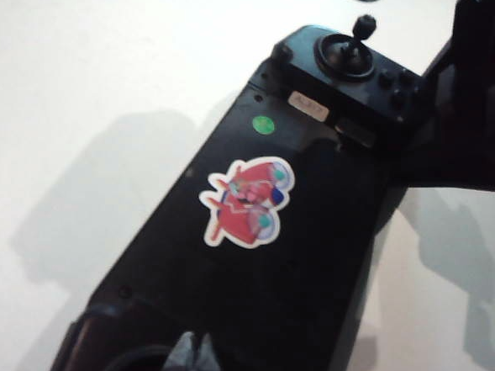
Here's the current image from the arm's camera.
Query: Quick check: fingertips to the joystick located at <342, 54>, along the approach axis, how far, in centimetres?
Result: 13.3 centimetres
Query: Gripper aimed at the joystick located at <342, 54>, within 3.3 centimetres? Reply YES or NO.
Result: NO
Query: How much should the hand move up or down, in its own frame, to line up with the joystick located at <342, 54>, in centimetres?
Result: 5.0 centimetres up
